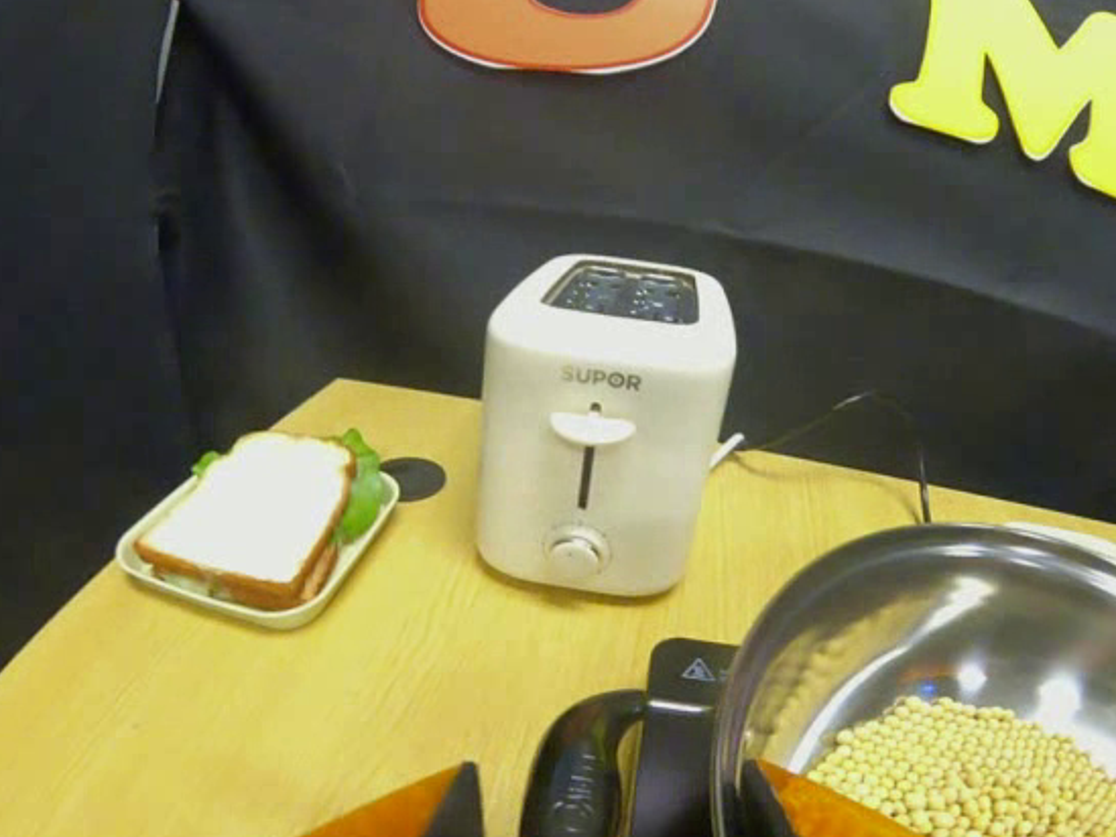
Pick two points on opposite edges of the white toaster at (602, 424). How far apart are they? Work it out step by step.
Physical size ≈ 12.5 cm
Opposite edges: (481, 410), (717, 439)
Apparent size = √((717 − 481)² + (439 − 410)²) = 238 px
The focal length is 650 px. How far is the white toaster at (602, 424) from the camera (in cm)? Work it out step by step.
Distance from the camera = focal length × physical size ÷ apparent size = 650 × 12.5 ÷ 238 = 34.1 cm
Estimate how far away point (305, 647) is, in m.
0.345
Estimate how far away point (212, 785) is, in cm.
25.6
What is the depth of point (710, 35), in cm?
42.4
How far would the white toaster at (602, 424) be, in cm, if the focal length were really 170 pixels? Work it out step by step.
Distance from the camera = focal length × physical size ÷ apparent size = 170 × 12.5 ÷ 238 = 8.9 cm
